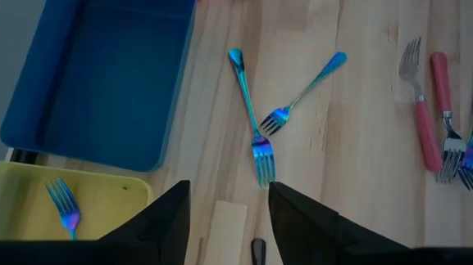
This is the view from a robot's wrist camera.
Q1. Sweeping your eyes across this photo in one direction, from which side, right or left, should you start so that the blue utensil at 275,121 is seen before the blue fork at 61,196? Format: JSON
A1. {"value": "right"}

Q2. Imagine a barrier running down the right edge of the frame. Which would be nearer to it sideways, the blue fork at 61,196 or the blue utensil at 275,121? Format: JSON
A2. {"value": "the blue utensil"}

